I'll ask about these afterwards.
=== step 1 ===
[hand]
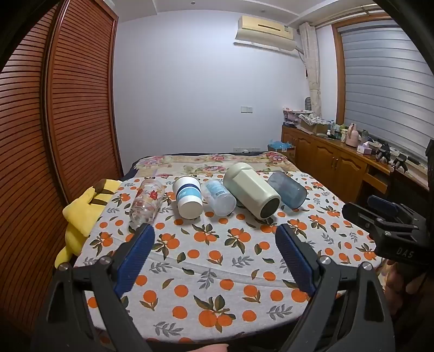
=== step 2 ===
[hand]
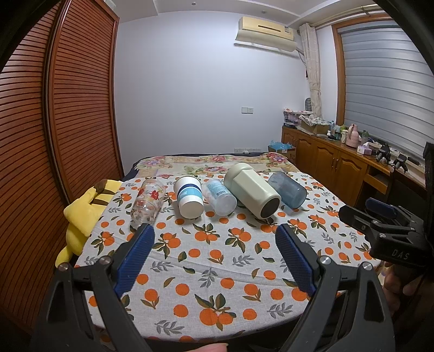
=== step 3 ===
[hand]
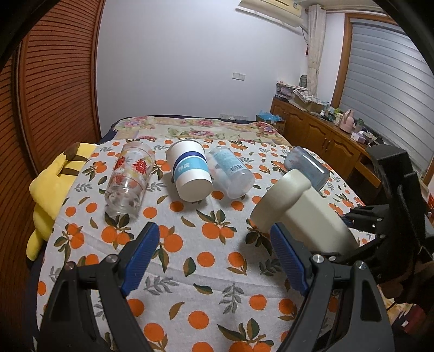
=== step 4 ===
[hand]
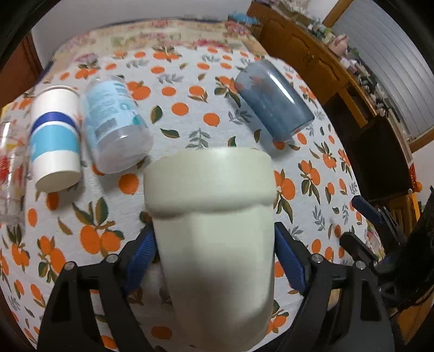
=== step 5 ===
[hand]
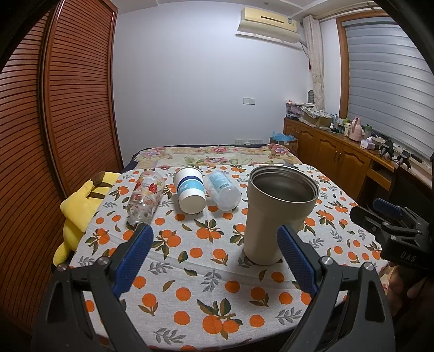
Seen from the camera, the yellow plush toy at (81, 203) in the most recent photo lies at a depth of 0.43m.
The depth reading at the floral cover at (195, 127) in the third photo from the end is 1.24m.
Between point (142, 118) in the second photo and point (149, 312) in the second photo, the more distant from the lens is point (142, 118) in the second photo.
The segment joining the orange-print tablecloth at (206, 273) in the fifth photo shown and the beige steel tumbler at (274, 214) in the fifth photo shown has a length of 0.14m.
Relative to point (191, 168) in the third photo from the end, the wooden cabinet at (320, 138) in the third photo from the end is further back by 1.20m.
